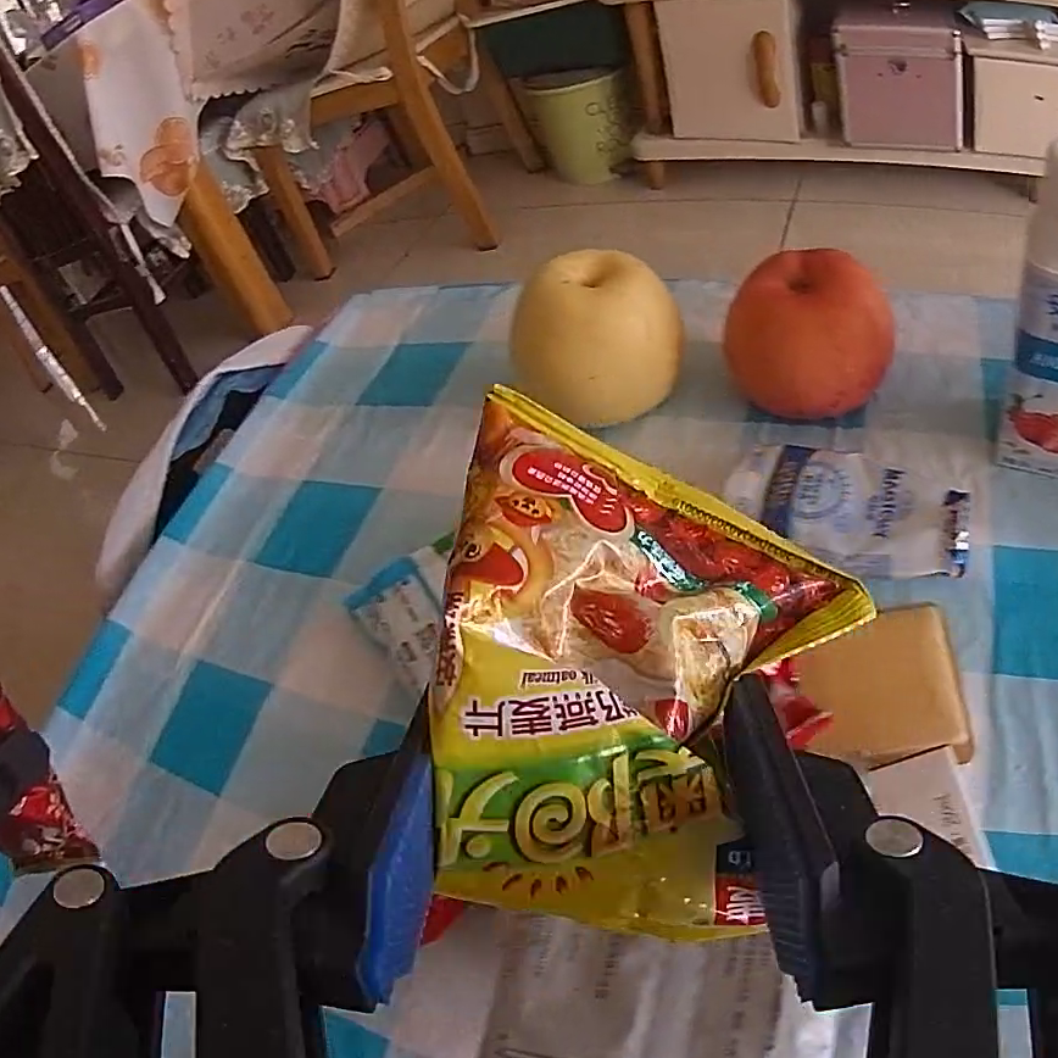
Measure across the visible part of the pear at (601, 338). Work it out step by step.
True size ≈ 7.8 cm
Edge pixels: (508, 338), (684, 338)
Size in the image = 684 − 508 = 176 px
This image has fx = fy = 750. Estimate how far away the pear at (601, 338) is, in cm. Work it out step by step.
Depth = focal length × true size ÷ size in the image = 750 × 7.8 ÷ 176 = 33.2 cm
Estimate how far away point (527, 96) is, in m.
1.403
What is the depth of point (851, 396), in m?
0.307
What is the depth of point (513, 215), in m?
1.507
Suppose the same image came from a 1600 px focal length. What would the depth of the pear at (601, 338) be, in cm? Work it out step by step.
Depth = focal length × true size ÷ size in the image = 1600 × 7.8 ÷ 176 = 70.9 cm
